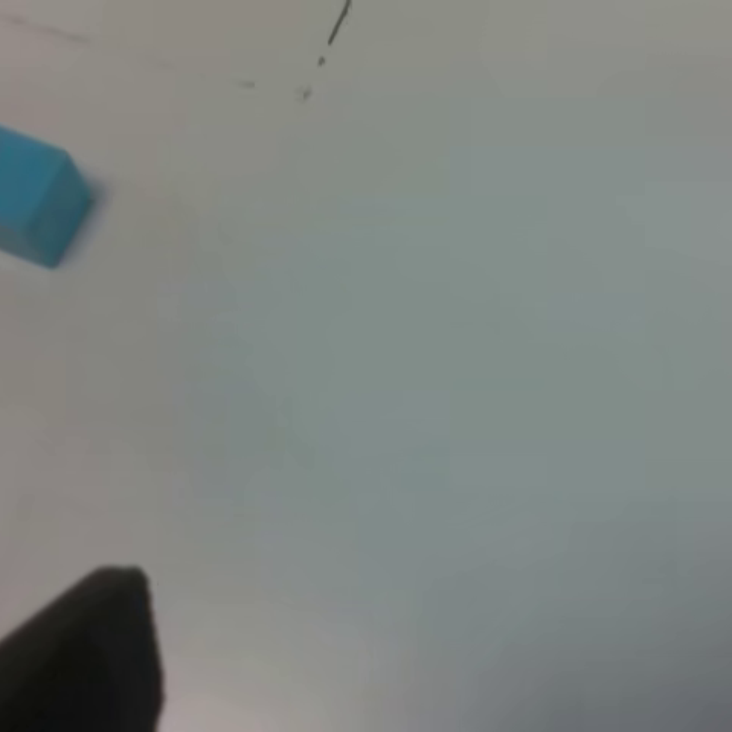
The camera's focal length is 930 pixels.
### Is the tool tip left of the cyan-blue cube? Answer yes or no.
No.

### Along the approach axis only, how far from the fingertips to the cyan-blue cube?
About 29.7 cm.

